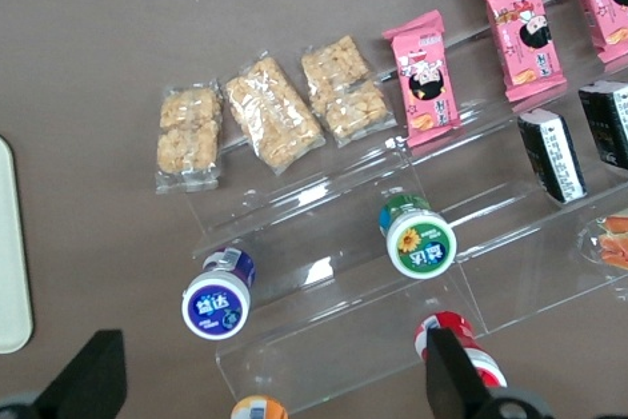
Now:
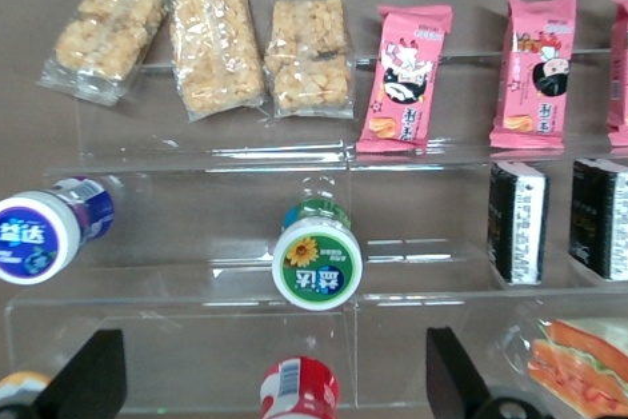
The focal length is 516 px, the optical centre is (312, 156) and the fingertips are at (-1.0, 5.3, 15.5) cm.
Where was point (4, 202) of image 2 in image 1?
[192, 287]
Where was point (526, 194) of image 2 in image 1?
[550, 134]
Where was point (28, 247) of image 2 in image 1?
[220, 311]
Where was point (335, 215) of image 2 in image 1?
[416, 203]
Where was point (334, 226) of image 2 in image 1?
[422, 214]
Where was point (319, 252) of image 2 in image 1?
[420, 235]
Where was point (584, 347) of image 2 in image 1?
out of view
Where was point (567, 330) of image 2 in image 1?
[619, 220]
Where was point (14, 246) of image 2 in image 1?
[210, 314]
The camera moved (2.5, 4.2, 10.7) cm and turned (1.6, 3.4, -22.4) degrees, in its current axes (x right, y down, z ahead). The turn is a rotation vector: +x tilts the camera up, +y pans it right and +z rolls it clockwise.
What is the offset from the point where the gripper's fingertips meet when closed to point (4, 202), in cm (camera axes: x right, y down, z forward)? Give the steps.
Match in image 1: (192, 287)
Lens distortion: small
Corrected for the turn = (192, 287) rotated by (-1.6, -3.4, 22.4) degrees = (114, 241)
Parallax in x = 114 - 4 = 110 px
Pixels from centre = 114 - 312 = -198 px
Depth = (focal length * move right - pixels from centre * move ahead) / parallax = (516 * 2.5 - (-198) * 10.7) / 110 = (1290 - (-2118.6)) / 110 = 3408.6 / 110 = 31.0 cm
Right of the camera ~ -18.7 cm
Down from the camera ~ 2.7 cm
Offset = (right, down, depth) - fingertips = (-18.7, 2.7, 31.0) - (-1.0, 5.3, 15.5) = (-17.7, -2.6, 15.5) cm
Would the fingertips close on that exact spot? no
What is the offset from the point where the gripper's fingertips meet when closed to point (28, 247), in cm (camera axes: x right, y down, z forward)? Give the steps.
Match in image 1: (220, 311)
Lens distortion: small
Corrected for the turn = (220, 311) rotated by (-1.6, -3.4, 22.4) degrees = (131, 275)
Parallax in x = 131 - 28 = 103 px
Pixels from centre = 131 - 312 = -181 px
Depth = (focal length * move right - pixels from centre * move ahead) / parallax = (516 * 2.5 - (-181) * 10.7) / 103 = (1290 - (-1936.7)) / 103 = 3226.7 / 103 = 31.3 cm
Right of the camera ~ -17.4 cm
Down from the camera ~ 5.6 cm
Offset = (right, down, depth) - fingertips = (-17.4, 5.6, 31.3) - (-1.0, 5.3, 15.5) = (-16.4, 0.3, 15.8) cm
Would the fingertips close on that exact spot? no
